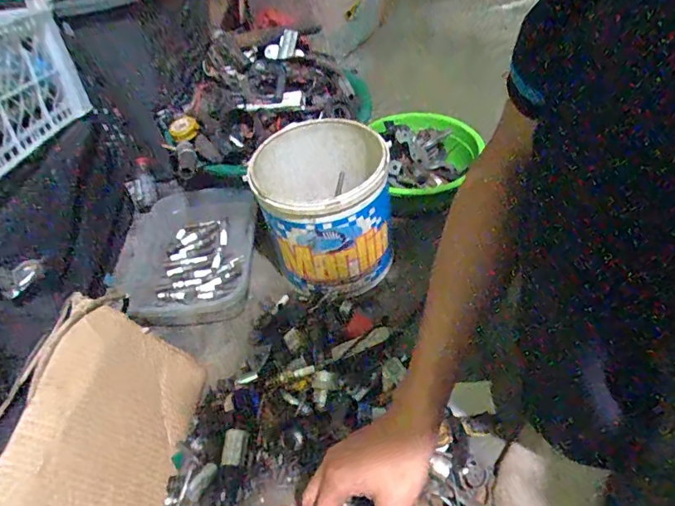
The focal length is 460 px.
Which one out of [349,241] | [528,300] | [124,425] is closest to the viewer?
[528,300]

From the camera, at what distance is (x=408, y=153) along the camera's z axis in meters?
0.77

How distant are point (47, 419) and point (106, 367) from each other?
0.08 meters

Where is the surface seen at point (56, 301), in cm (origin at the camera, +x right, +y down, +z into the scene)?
(-31.1, 5.4, 51.6)

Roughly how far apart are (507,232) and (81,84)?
0.67 meters

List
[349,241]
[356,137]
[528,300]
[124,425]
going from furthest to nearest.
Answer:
1. [356,137]
2. [349,241]
3. [124,425]
4. [528,300]

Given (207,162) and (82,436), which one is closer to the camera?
(82,436)

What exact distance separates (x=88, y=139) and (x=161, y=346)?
35.4cm

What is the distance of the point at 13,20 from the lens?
0.58m

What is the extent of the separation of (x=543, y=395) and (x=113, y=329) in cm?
45.5

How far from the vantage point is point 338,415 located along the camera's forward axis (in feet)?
1.72

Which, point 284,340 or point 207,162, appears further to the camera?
point 207,162

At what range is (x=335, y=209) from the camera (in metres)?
0.53

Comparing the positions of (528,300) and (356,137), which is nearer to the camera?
(528,300)

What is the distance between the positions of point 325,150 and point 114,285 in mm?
389

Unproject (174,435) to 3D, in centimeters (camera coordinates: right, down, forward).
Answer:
(-18.5, 20.8, 52.7)

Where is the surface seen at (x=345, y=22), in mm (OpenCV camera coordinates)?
(20, -552, 1101)

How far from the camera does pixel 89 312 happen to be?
49.2 centimetres

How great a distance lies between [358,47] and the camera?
1173 mm

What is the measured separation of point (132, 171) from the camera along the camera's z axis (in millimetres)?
803

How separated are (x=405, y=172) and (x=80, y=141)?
0.49m

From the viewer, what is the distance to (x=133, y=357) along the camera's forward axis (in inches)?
20.58

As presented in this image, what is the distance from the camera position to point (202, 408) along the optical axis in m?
0.55
